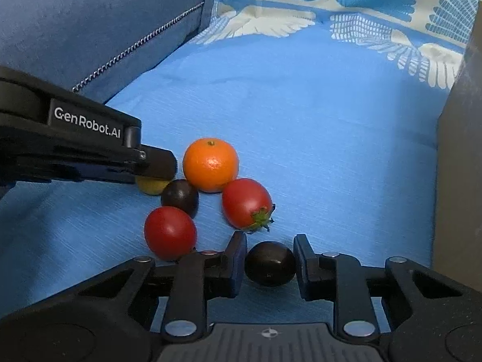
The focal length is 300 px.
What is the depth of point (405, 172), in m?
0.23
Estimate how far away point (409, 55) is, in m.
0.35
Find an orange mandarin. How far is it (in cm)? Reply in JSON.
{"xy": [212, 164], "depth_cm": 19.3}
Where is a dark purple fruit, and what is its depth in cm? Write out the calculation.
Location: (269, 263)
Endpoints: (269, 287), (272, 241)
Size in the image = sqrt((272 - 269)**2 + (287 - 241)**2) = 46 px
Physical size ~ 2.1 cm
Depth = focal length * physical size / size in the image = 300 * 2.1 / 46 = 13.7 cm
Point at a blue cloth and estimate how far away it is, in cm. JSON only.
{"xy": [314, 107], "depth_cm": 27.8}
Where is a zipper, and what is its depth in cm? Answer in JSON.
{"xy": [138, 49], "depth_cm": 32.0}
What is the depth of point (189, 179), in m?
0.20
